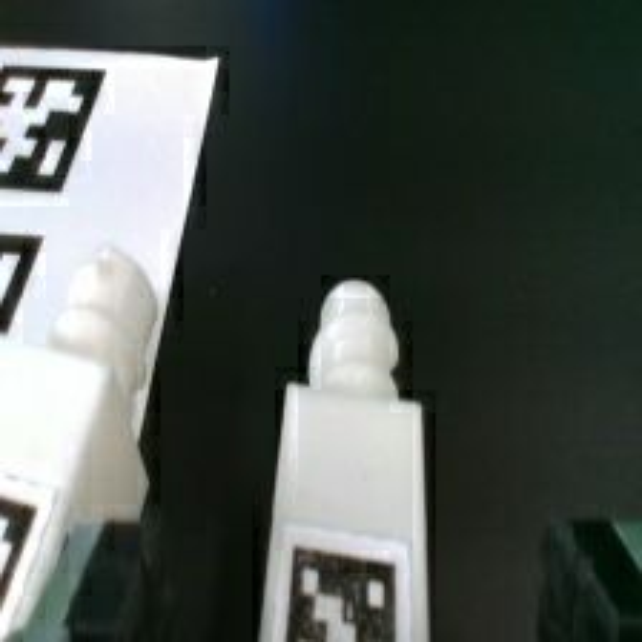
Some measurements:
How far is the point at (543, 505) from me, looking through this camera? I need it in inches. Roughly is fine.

approx. 5 inches

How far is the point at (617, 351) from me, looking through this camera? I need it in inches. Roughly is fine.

approx. 6 inches

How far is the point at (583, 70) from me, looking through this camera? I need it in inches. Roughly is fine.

approx. 8 inches

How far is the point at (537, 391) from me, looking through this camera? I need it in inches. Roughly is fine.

approx. 5 inches

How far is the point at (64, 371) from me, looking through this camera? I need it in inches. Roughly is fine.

approx. 4 inches

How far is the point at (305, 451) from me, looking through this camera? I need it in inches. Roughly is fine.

approx. 4 inches

